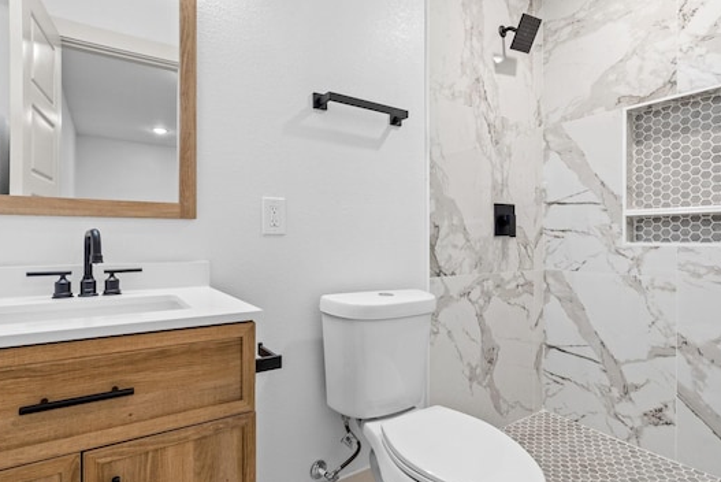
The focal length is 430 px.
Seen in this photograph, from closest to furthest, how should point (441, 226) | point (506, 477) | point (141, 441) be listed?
1. point (141, 441)
2. point (506, 477)
3. point (441, 226)

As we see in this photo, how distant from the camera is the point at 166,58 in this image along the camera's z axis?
125cm

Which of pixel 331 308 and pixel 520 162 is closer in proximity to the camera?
pixel 331 308

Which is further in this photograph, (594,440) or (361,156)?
(594,440)

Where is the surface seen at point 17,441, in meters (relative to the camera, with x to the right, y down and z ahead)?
(-0.55, 0.32, 0.67)

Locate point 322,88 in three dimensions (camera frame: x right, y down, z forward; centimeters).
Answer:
(-14, -54, 152)

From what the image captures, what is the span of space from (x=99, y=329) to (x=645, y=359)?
208cm

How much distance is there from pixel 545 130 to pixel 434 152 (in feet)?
2.66

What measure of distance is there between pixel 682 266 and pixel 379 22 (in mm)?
1564

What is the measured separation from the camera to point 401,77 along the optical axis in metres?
1.73

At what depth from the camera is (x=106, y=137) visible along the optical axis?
120cm

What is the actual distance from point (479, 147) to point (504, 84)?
38 cm

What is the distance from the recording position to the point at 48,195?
110cm

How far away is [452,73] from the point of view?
190 centimetres

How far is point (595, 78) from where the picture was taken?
2.05m

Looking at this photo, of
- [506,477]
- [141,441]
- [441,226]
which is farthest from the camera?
[441,226]

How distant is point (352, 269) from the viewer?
1.59m

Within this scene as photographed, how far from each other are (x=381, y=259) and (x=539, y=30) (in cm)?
160

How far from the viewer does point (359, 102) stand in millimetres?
1523

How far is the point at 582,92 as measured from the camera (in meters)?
2.10

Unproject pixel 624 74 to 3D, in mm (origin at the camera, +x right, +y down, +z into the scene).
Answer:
(1189, -748, 1958)

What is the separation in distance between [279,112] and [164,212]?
496 mm

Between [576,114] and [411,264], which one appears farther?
[576,114]
